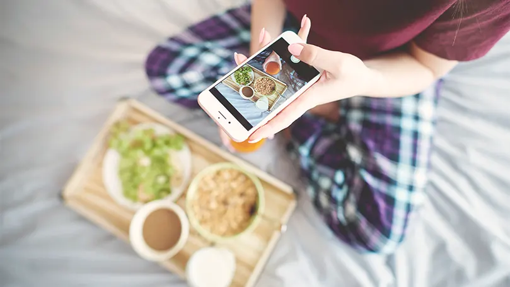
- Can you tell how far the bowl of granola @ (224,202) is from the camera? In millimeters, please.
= 713
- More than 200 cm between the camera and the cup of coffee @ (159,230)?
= Nope.
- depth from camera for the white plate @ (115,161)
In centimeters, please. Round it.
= 75
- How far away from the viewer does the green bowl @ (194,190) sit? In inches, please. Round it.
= 28
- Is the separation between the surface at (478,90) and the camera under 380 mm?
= Nope.
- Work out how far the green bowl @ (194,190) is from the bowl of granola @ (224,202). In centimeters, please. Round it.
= 6
